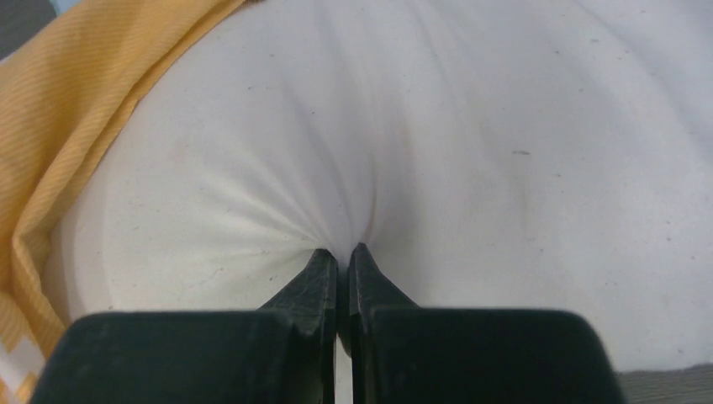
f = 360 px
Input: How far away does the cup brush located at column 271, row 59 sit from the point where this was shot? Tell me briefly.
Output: No cup brush in view, so I can't say.
